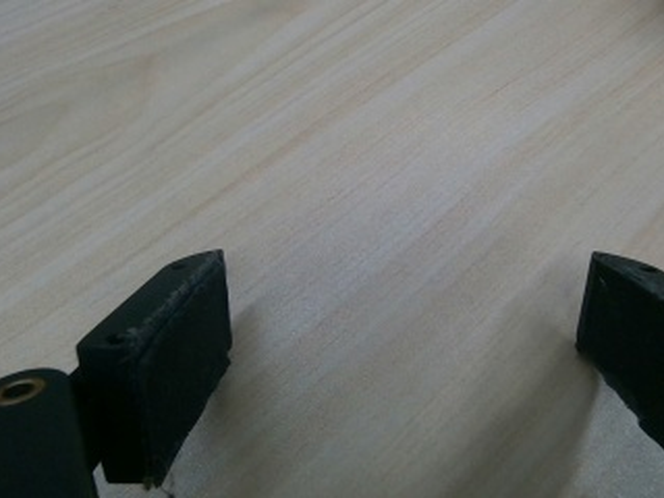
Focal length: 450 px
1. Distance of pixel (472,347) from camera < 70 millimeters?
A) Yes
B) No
B
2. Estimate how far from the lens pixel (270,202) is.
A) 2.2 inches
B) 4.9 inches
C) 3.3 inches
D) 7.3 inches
B
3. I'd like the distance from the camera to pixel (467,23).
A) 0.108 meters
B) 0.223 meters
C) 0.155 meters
C
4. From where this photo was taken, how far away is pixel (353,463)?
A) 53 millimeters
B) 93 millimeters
B
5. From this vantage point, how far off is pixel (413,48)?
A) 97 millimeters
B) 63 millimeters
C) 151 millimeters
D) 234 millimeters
C
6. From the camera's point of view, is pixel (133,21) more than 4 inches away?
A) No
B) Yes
B
